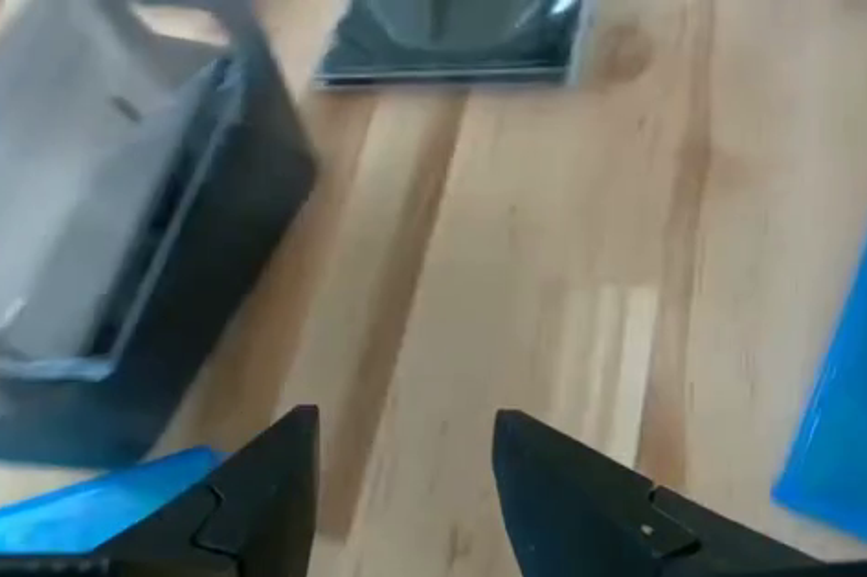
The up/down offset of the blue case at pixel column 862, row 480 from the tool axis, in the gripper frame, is 3.7 centimetres down.
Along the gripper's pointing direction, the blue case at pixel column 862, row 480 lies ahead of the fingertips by 4.3 centimetres.
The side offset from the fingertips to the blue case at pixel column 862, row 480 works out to 12.8 centimetres right.
